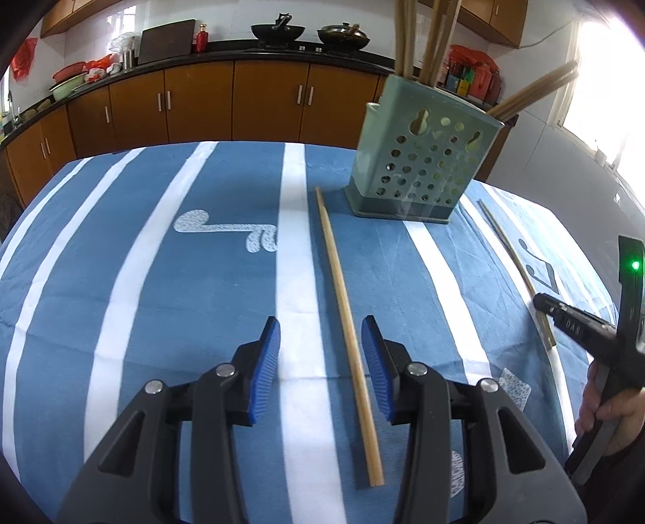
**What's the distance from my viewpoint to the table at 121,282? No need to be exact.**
6 inches

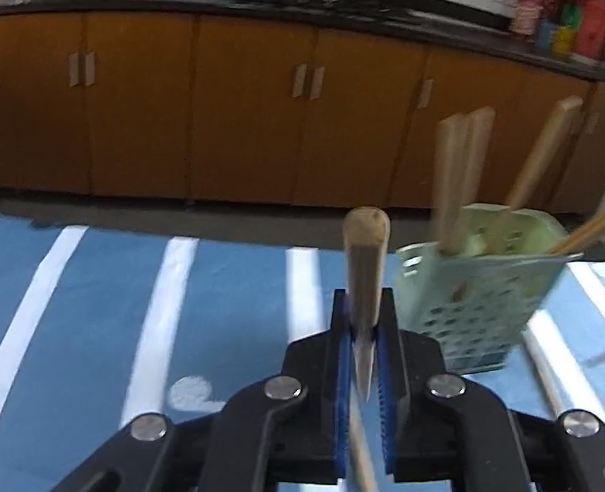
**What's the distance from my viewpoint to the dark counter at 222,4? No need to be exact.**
46 inches

